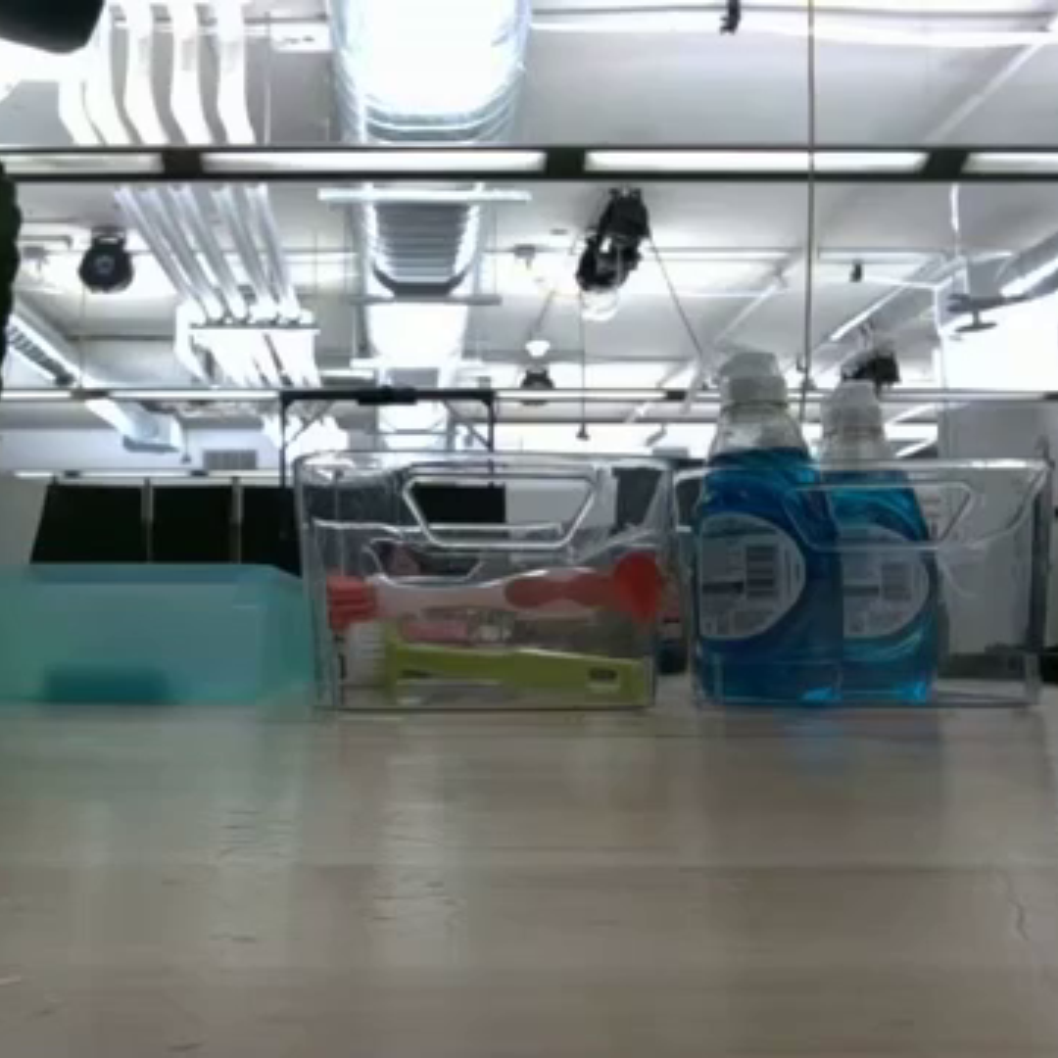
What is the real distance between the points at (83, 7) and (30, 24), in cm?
2.8
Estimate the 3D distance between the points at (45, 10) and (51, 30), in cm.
0.9
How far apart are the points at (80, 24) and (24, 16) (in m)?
0.024
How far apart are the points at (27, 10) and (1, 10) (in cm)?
1.0
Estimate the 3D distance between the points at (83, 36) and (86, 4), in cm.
1.5
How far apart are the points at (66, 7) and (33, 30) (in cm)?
2.5
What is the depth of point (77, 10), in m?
0.371
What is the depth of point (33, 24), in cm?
35.2
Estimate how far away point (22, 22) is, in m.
0.349
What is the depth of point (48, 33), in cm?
36.1
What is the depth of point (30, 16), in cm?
34.7
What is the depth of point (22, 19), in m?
0.346
